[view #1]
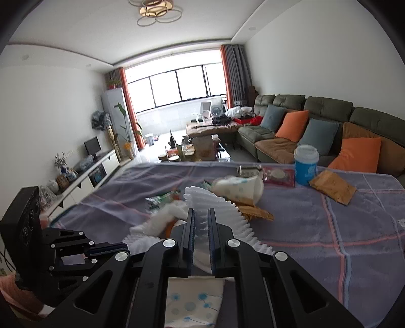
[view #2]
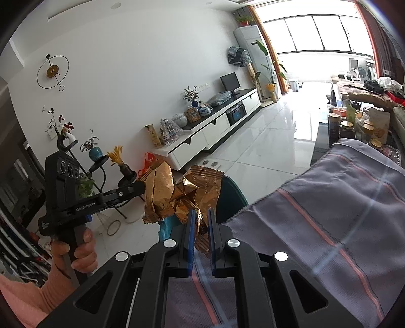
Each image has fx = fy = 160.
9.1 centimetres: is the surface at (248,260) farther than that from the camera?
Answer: Nope
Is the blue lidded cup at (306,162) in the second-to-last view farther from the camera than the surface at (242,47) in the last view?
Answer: Nope
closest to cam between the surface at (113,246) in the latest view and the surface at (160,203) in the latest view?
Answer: The surface at (160,203) in the latest view
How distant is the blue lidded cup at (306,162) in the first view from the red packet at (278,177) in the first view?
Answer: 7.9 centimetres
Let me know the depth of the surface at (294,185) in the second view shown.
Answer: 20.1 centimetres
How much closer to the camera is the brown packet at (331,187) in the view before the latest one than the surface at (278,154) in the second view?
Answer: 116.2 centimetres
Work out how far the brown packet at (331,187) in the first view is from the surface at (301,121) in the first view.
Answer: 146.3 centimetres
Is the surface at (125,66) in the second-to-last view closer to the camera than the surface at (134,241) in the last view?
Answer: Nope
